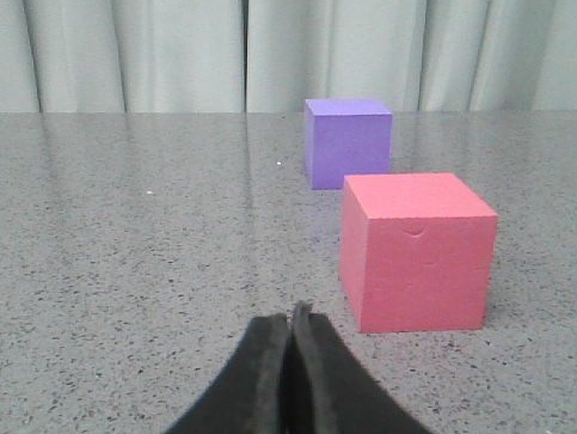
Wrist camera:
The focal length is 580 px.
I'd like to know how much farther the pink-red cube near (417, 250) is than the point at (275, 383) from where the camera is. Use millimetres. Format: JSON Answer: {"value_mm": 176}
The point at (358, 22): more than 1000 millimetres from the lens or not? Format: JSON Answer: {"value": false}
Report the depth value at the purple cube near (347, 141). Use millimetres. Format: JSON Answer: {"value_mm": 452}
the point at (146, 277) or the point at (231, 57) nearer to camera
Format: JSON Answer: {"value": "point at (146, 277)"}
Is the point at (382, 44) further away from the camera than the point at (476, 183)? Format: JSON Answer: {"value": true}
Estimate the camera's range to the point at (128, 59). Use millimetres. Format: JSON Answer: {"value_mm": 692}
